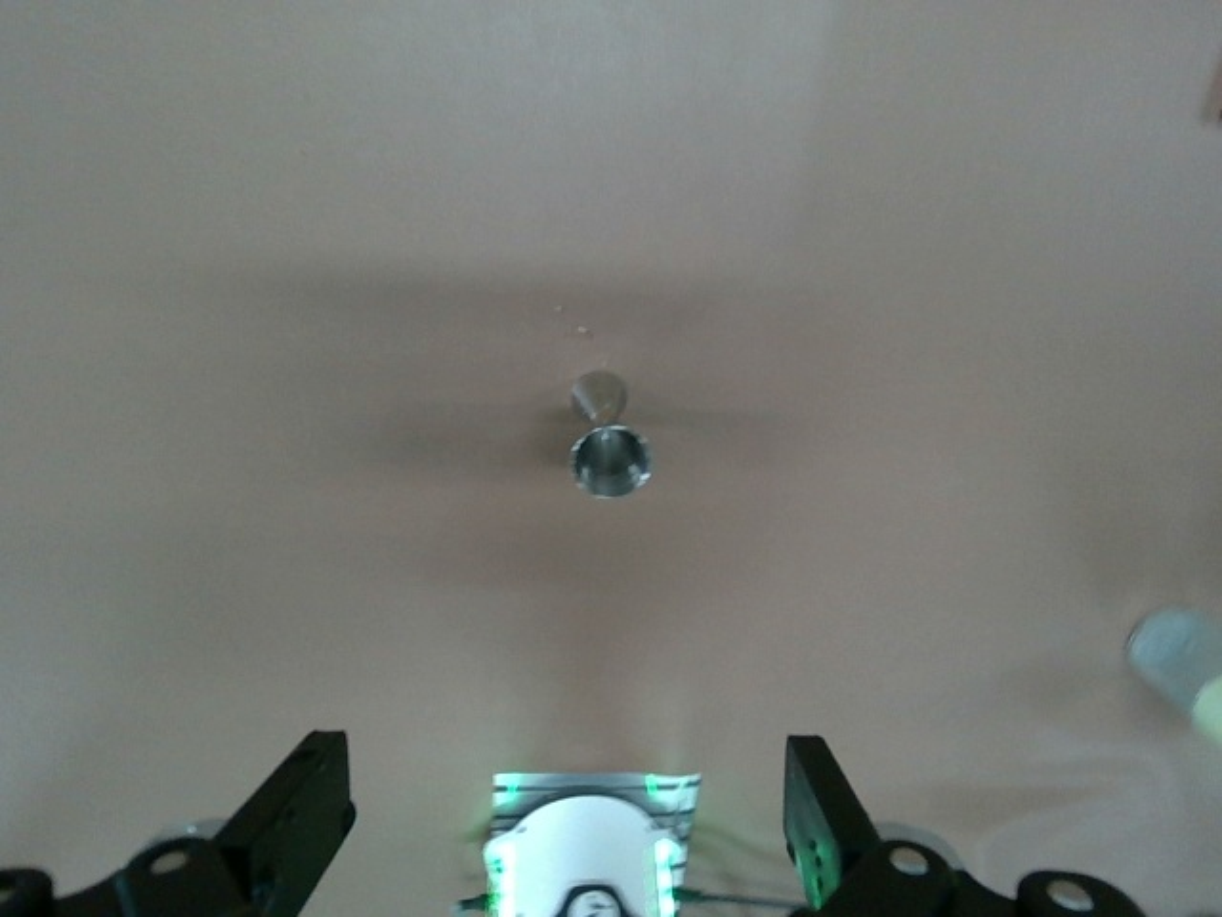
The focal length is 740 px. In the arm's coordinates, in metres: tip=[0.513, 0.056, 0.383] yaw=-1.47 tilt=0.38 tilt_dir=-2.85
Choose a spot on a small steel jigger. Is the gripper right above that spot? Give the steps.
Small steel jigger: pixel (611, 440)
Going straight down, the gripper lands at: (555, 306)
Offset right in the image ~ 0.030 m
Offset up in the image ~ -0.058 m
Image right, in the arm's axes = (cos(yaw), sin(yaw)) = (cos(-1.47), sin(-1.47)) = (0.101, -0.995)
Image up, in the arm's axes = (-sin(yaw), cos(yaw)) = (0.995, 0.101)
Move = offset right * image right + offset up * image up = 0.030 * (0.101, -0.995) + (-0.058) * (0.995, 0.101) = (-0.055, -0.036) m
Goal = tip + move = (0.513, 0.056) + (-0.055, -0.036) = (0.458, 0.020) m
Distance to move = sqrt((-0.055)**2 + (-0.036)**2) = 0.066 m
Lined up (within 0.02 m)? 0.066 >= 0.02, so no
